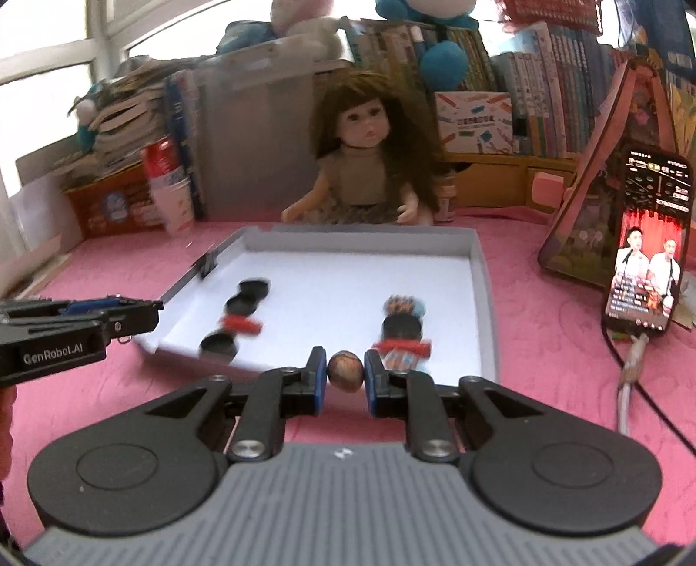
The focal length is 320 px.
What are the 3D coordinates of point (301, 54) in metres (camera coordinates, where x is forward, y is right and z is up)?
(0.430, -0.070, 0.361)

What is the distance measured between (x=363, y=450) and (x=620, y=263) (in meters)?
0.294

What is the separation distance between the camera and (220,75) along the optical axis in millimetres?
463

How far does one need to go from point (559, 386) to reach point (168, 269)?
488mm

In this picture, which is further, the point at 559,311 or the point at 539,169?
the point at 539,169

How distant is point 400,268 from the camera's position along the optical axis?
0.354m

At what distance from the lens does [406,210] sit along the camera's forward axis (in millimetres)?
374

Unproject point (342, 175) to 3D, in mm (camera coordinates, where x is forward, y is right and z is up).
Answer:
(431, -4, 141)

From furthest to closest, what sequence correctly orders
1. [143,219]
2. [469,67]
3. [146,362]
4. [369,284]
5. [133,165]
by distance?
1. [143,219]
2. [133,165]
3. [469,67]
4. [369,284]
5. [146,362]

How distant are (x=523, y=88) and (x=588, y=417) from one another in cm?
45.1

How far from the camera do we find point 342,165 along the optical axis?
0.424m

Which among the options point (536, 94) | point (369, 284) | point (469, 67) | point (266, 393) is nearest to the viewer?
point (266, 393)

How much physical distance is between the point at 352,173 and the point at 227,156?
0.836ft

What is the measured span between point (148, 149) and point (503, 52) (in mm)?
594

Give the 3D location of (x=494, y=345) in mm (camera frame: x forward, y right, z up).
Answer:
(202, 102, -46)

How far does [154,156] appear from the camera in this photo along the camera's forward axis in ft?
1.476

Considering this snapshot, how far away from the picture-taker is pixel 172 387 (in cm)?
23.4

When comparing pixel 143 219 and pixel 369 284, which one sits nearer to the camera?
pixel 369 284

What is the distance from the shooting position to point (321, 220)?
0.462m

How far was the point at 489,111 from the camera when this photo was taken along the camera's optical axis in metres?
0.404

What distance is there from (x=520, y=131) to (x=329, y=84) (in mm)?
291

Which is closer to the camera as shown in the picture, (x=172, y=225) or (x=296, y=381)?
(x=296, y=381)

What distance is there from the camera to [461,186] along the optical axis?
0.462m
